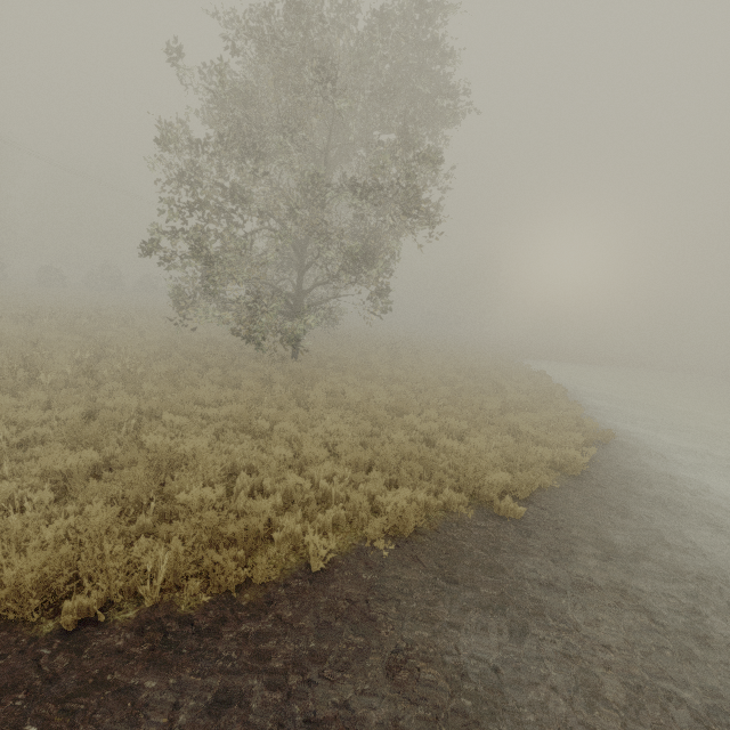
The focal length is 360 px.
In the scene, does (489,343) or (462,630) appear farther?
(489,343)

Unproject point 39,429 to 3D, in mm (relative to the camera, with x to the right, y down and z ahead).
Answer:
(-6385, 1264, 7156)

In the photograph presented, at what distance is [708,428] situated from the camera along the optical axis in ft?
63.1

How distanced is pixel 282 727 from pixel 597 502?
8183 mm

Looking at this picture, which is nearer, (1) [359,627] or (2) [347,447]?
(1) [359,627]

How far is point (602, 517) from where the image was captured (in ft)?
26.2

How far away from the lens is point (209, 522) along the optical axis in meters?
5.12

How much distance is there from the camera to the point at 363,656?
4086 mm

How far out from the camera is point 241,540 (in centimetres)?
505

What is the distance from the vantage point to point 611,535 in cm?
732

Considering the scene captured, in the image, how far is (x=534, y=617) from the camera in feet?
16.4

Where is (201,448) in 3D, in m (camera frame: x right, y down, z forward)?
(-3.23, 1.66, 7.21)

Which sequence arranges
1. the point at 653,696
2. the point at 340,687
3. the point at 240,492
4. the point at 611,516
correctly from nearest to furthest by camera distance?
the point at 340,687 → the point at 653,696 → the point at 240,492 → the point at 611,516

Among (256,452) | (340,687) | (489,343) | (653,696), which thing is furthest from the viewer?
(489,343)

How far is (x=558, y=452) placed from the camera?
10.7m

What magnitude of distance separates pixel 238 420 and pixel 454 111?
1421 centimetres

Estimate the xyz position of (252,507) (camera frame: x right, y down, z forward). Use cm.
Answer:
(-182, 230, 591)

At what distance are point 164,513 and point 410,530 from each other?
159 inches

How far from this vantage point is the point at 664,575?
20.8 ft

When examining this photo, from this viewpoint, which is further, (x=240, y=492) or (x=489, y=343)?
(x=489, y=343)

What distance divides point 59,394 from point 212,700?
920 centimetres
